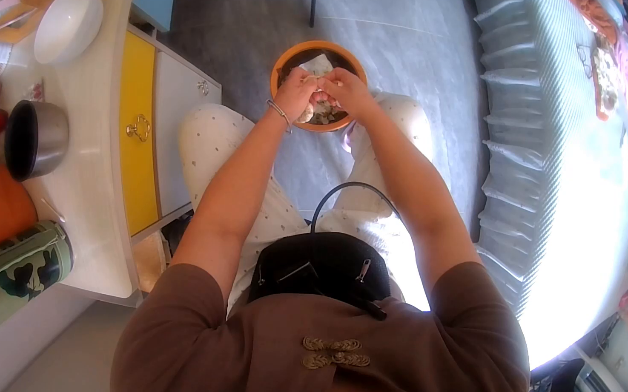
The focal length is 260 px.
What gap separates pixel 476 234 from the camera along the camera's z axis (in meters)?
1.06

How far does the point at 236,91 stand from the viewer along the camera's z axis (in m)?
0.92

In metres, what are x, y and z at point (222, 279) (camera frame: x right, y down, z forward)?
(-0.107, 0.099, 0.286)

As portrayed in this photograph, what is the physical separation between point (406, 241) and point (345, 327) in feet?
0.87

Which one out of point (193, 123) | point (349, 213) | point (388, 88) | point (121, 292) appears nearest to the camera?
point (121, 292)

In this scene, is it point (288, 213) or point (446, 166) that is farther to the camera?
point (446, 166)

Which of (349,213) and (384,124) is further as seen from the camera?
(349,213)

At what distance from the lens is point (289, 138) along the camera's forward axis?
1.00 m

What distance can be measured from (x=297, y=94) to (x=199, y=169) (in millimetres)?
210

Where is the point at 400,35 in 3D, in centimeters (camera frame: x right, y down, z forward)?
(38.6, -68.1, 91.9)

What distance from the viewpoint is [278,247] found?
1.352 feet

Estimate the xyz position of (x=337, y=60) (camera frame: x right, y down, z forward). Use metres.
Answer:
(0.077, -0.406, 0.708)

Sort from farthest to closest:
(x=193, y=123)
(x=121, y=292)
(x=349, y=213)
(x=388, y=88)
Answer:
(x=388, y=88), (x=349, y=213), (x=193, y=123), (x=121, y=292)

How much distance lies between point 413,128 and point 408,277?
0.28 metres

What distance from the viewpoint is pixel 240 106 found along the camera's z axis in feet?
3.05

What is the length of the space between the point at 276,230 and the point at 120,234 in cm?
26.8

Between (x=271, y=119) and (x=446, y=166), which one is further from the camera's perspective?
(x=446, y=166)

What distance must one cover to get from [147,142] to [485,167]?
1257 mm

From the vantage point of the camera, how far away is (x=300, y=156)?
39.00 inches

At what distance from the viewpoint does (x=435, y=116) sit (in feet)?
3.25

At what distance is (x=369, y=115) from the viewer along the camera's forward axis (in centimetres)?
42.2

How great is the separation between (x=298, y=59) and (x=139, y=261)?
70.4 centimetres

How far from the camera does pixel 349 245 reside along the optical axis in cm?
42.3
